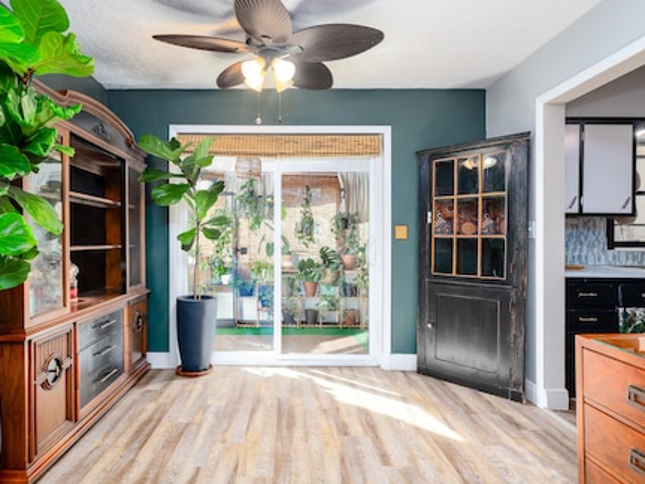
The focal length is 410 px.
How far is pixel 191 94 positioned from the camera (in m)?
3.78

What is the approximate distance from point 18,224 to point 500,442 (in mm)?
2774

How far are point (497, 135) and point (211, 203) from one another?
102 inches

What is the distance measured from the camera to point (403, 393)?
11.0 feet

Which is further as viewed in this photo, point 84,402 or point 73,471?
point 84,402

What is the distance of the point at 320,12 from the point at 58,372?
2.59 m

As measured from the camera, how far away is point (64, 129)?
2.20m

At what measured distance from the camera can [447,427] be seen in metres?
2.76

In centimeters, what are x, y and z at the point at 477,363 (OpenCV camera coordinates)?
(123, 99, 351)

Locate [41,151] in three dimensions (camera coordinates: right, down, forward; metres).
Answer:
(-1.13, -0.36, 1.56)

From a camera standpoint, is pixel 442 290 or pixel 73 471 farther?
pixel 442 290

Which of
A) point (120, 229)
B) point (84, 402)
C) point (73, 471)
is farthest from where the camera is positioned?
point (120, 229)

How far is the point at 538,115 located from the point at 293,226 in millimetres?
2219

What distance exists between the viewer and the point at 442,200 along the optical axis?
379 cm

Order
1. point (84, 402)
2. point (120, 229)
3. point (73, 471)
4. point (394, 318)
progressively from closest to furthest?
point (73, 471) → point (84, 402) → point (120, 229) → point (394, 318)

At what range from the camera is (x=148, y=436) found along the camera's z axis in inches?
95.7

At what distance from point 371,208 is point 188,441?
2640mm

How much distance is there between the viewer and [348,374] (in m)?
3.78

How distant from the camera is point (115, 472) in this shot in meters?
2.04

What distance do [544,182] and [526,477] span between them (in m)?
1.99

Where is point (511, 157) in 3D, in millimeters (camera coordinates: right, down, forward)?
(1430, -648, 3377)

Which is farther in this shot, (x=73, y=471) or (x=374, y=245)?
(x=374, y=245)

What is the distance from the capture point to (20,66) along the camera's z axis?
1.43 meters
